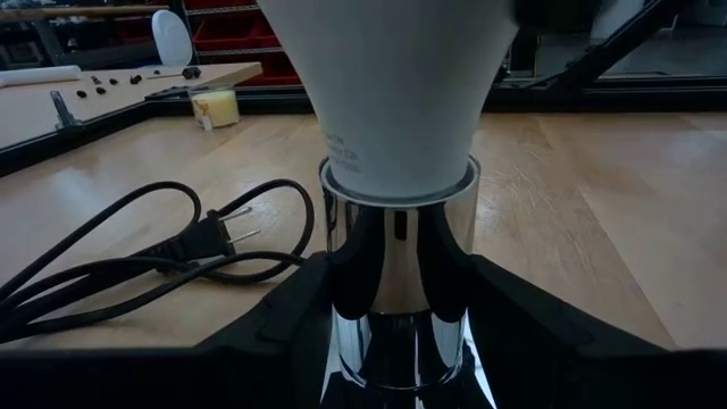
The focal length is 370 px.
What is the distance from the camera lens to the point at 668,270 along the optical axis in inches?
6.58

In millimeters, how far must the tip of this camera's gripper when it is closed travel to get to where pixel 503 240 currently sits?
108

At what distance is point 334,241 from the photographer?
9.2cm

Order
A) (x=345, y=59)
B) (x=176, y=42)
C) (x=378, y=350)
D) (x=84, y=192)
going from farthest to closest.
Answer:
(x=176, y=42)
(x=84, y=192)
(x=378, y=350)
(x=345, y=59)

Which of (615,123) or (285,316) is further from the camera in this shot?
(615,123)

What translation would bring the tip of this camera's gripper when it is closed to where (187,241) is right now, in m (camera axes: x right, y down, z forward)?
(-0.098, -0.003, 0.071)

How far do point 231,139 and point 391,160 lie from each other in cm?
34.6

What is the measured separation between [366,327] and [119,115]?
48.4 cm

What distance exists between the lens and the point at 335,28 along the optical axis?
0.195 feet

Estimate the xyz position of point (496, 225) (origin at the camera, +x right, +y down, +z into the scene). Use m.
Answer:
(0.074, 0.010, 0.210)

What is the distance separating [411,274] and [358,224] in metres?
0.018

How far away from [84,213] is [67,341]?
0.448 feet

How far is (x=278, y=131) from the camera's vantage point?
0.395 m

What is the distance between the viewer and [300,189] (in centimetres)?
24.9

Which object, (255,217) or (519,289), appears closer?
(519,289)

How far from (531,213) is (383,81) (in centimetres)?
18.4

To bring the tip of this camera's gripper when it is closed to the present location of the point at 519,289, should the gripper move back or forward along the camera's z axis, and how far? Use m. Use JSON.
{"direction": "back", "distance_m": 0.029}

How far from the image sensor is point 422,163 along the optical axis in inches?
2.96

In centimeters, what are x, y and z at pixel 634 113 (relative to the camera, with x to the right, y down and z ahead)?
(27.9, -10.0, 38.0)

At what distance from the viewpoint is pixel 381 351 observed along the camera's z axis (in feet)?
0.330

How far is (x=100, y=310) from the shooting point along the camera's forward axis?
159 mm

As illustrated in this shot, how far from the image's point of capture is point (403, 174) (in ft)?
0.251

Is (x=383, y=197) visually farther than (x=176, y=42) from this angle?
No

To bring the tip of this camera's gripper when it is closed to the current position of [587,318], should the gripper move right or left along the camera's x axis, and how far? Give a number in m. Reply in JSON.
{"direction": "right", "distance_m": 0.031}

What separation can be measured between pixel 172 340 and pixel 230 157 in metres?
0.215

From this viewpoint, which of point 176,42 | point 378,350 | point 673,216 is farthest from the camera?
point 176,42

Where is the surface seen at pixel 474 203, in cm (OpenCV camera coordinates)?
(2.6, -0.1, 8.8)
